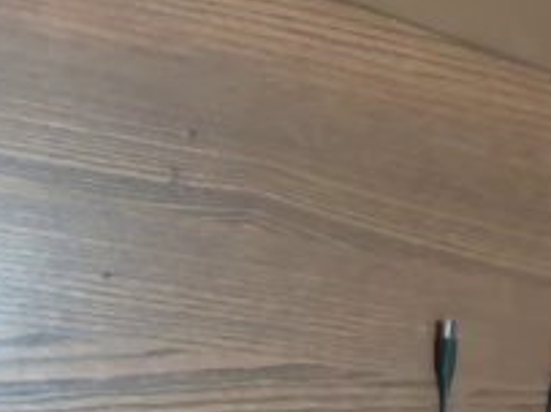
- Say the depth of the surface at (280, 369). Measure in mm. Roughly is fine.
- Roughly 537 millimetres.
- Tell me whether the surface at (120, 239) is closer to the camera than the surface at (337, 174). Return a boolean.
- True
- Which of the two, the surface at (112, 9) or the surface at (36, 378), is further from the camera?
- The surface at (112, 9).
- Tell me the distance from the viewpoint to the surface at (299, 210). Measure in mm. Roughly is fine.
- Roughly 571 millimetres.
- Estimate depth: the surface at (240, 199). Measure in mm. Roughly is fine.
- Roughly 549 millimetres.
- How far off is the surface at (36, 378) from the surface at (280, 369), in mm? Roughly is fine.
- Roughly 152 millimetres.
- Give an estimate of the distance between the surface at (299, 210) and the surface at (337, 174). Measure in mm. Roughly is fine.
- Roughly 41 millimetres.
